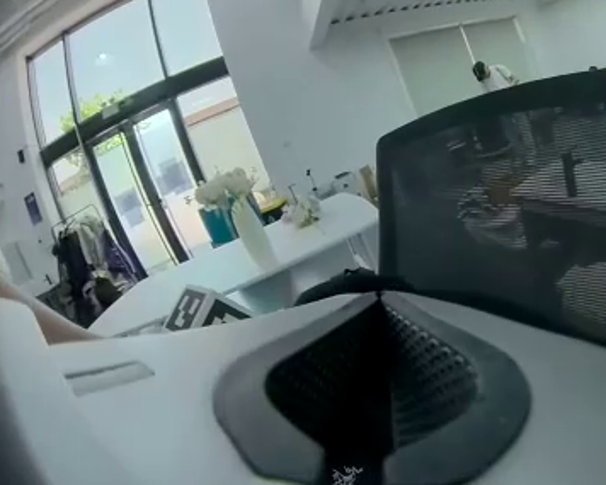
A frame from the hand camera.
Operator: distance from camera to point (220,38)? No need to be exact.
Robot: 300 centimeters
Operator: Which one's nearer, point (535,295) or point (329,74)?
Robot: Point (535,295)
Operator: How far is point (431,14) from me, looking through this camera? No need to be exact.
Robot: 278 centimeters
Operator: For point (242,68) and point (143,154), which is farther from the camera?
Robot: Point (143,154)
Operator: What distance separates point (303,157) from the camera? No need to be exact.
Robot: 354 centimeters
